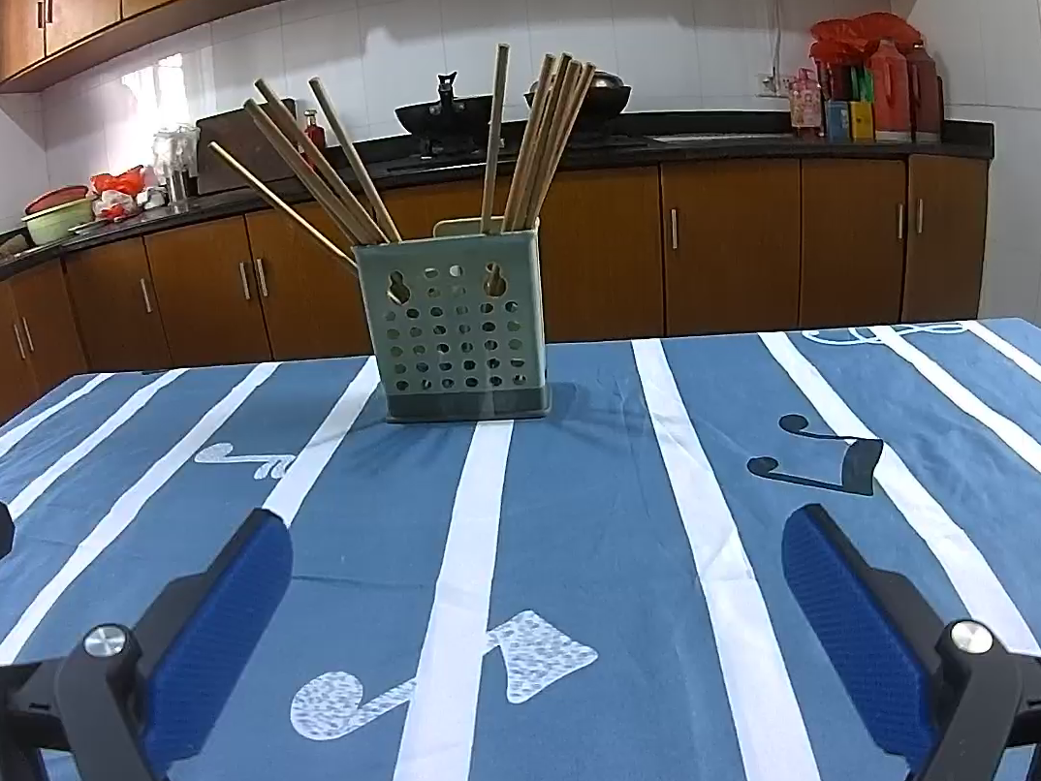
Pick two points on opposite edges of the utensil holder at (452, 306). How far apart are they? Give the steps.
Physical size ≈ 12.6 cm
Edges: (369, 328), (541, 314)
Size in pixels = √((541 − 369)² + (328 − 314)²) = 173 px
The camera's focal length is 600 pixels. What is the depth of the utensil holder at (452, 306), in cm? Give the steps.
Depth = focal length × physical size / size in pixels = 600 × 12.6 / 173 = 43.7 cm
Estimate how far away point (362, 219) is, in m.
0.386
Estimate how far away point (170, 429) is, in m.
0.461
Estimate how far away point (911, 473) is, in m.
0.320
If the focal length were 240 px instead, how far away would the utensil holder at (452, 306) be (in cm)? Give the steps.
Depth = focal length × physical size / size in pixels = 240 × 12.6 / 173 = 17.5 cm
